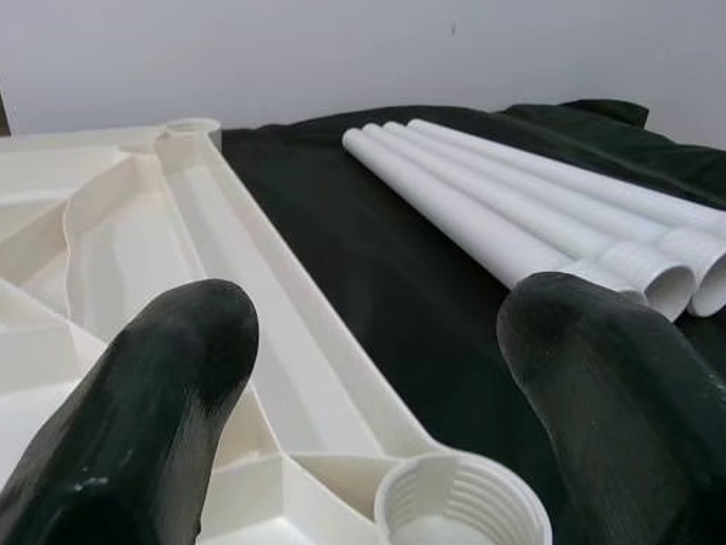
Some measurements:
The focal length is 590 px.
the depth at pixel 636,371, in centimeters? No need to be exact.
about 7 centimeters
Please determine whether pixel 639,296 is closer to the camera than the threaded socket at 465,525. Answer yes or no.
no
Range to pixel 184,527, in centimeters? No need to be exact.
about 7 centimeters
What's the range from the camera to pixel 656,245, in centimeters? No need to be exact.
about 37 centimeters
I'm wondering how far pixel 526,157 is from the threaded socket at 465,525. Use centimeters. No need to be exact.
about 39 centimeters
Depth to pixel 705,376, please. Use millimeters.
about 67 millimeters
